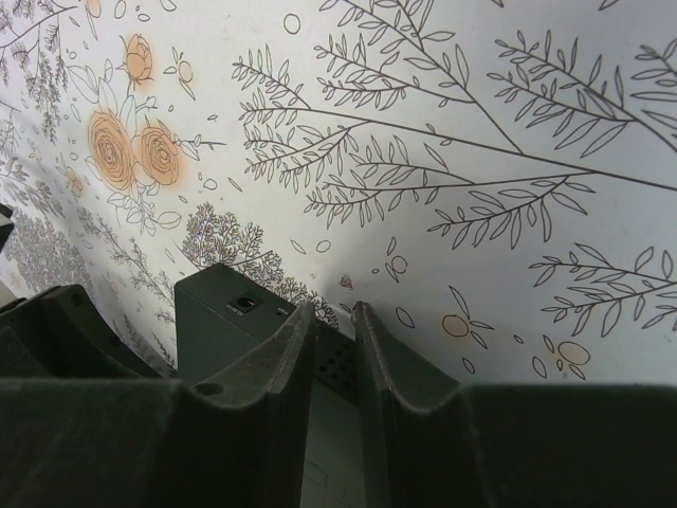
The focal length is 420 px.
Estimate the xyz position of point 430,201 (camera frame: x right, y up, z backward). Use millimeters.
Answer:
(27, 17, -122)

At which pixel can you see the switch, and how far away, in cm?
[246,304], 16.6 cm

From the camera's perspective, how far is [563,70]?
9.3cm

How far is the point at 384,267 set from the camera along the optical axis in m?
0.139

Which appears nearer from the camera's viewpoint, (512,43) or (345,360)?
(512,43)

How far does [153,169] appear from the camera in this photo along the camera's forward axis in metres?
0.192

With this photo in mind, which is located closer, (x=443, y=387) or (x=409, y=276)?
(x=443, y=387)

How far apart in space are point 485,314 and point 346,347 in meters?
0.054

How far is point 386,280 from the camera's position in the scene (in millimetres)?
141

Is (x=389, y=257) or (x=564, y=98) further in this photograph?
(x=389, y=257)

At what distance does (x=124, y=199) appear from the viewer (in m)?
0.215

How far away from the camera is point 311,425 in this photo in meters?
0.153

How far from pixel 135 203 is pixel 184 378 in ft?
0.298

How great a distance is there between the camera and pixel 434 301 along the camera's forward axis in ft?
0.438

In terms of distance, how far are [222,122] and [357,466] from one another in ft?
0.447

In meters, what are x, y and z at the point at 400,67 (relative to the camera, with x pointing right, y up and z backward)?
(0.017, 0.052, -0.113)

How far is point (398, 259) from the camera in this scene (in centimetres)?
13.5

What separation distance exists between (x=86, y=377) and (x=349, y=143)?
205mm
